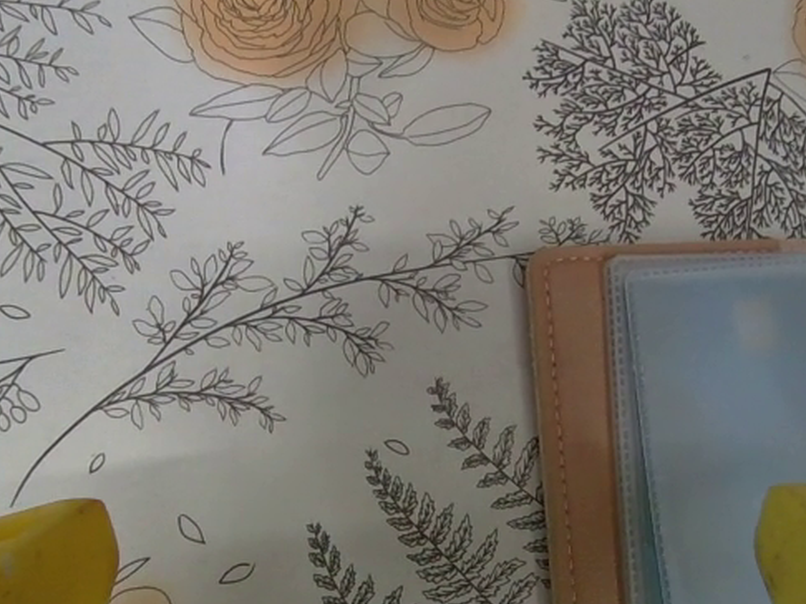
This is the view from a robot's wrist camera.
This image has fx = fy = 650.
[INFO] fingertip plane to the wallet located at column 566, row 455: 0.036 metres.
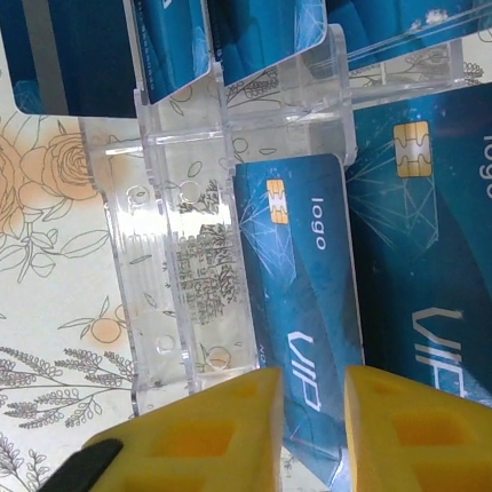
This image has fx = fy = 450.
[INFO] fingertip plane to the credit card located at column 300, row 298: 0.019 metres.
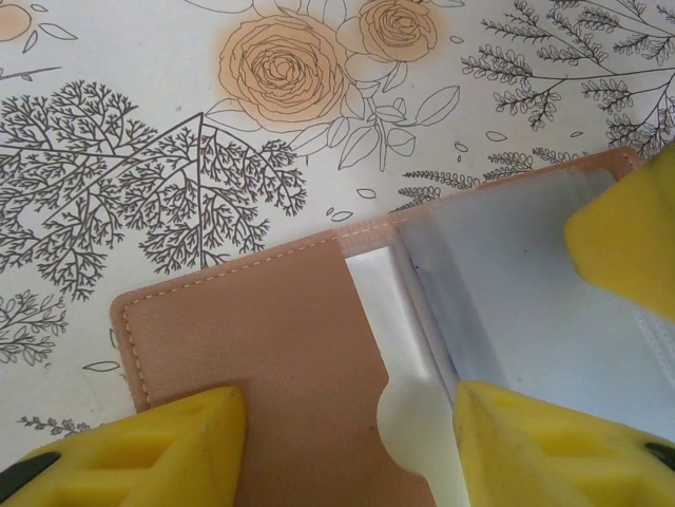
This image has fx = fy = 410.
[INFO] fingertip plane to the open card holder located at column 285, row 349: 0.014 metres.
